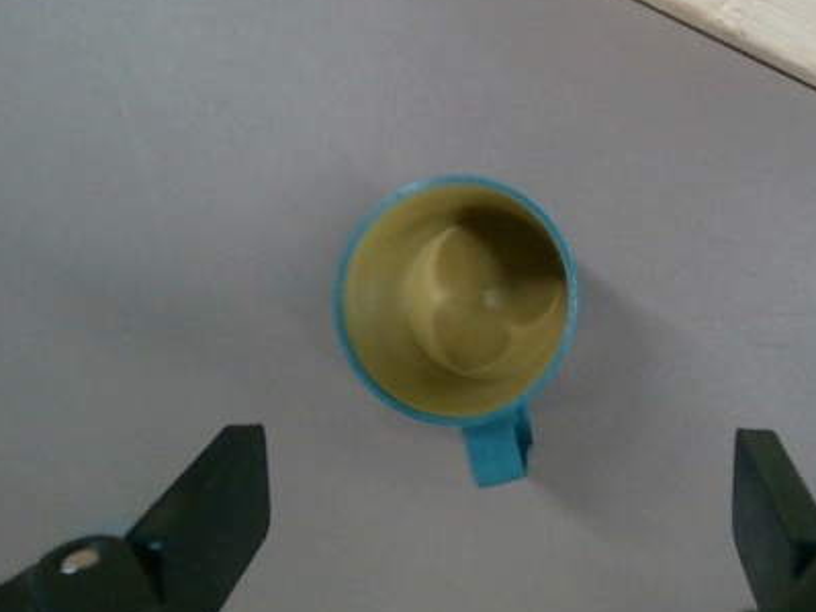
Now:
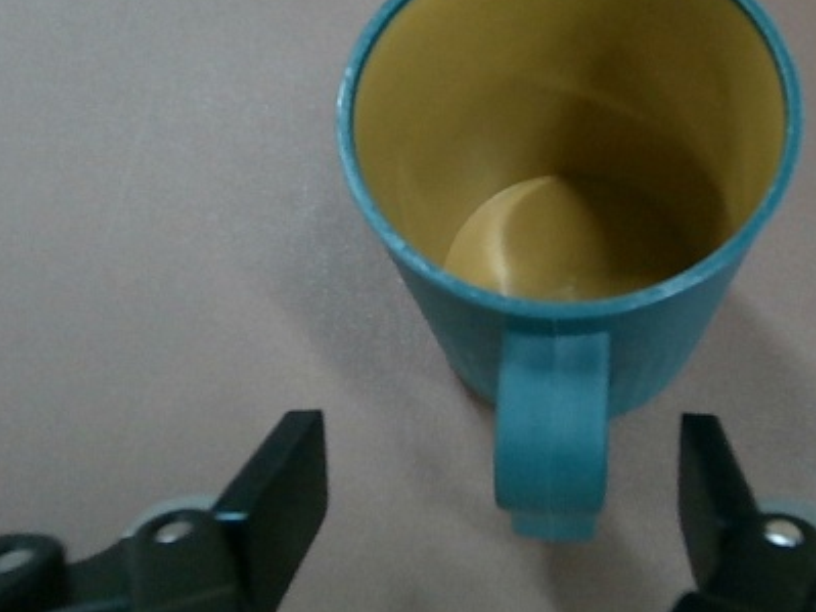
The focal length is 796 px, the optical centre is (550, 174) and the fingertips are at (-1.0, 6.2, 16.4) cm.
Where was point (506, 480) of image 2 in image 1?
[478, 484]
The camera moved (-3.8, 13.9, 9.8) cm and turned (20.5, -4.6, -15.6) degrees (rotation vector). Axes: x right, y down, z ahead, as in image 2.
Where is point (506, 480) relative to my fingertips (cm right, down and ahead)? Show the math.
Same point in image 1: (478, 484)
Lens distortion: small
With the camera's turn undone = (478, 484) rotated by (-20.5, 4.6, 15.6) degrees = (389, 843)
Disparity in y = 843 - 480 = 363 px
Pixels from centre = 843 - 174 = 669 px
Depth = (focal length * move down - pixels from centre * move ahead) / disparity = (796 * 13.9 - 669 * 9.8) / 363 = (11064.4 - 6556.2) / 363 = 4508.2 / 363 = 12.4 cm
Right of the camera = (x - centre x) * depth / focal length = (506 - 550) * 12.4 / 796 = -0.7 cm
Down from the camera = (y - centre y) * depth / focal length = (480 - 174) * 12.4 / 796 = 4.8 cm
Offset = (right, down, depth) - fingertips = (-0.7, 4.8, 12.4) - (-1.0, 6.2, 16.4) = (0.3, -1.4, -4.0) cm
Between the fingers? maybe
